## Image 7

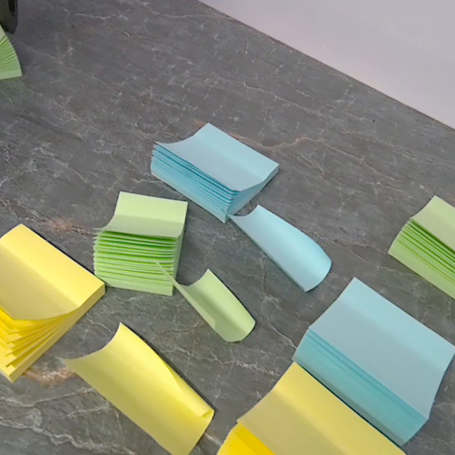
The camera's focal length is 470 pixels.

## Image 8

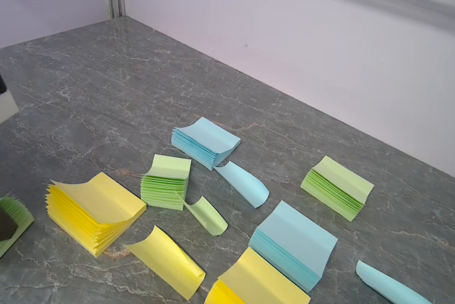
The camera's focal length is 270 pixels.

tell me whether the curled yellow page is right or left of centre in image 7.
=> left
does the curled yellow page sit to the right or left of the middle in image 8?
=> left
